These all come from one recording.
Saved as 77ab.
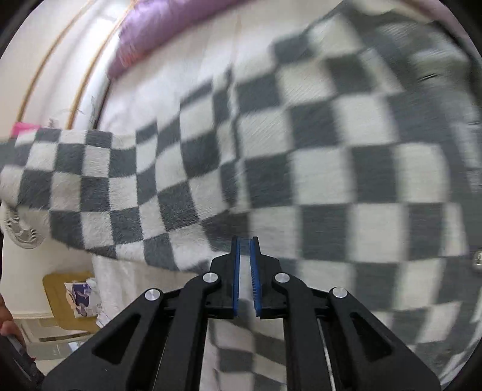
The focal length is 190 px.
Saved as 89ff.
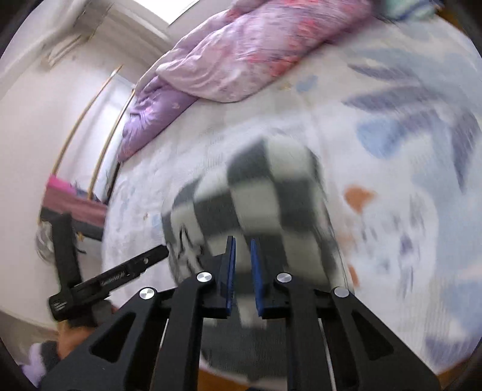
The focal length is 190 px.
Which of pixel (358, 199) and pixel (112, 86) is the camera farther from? Pixel (112, 86) is deeper.
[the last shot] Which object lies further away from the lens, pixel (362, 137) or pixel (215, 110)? The farther one is pixel (215, 110).
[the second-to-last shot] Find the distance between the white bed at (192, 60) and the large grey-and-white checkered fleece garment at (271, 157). I get 0.239 m.
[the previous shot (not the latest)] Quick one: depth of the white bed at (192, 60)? Somewhere near 0.254 m.
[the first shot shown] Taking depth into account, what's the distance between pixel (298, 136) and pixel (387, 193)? Just about 0.098 m.
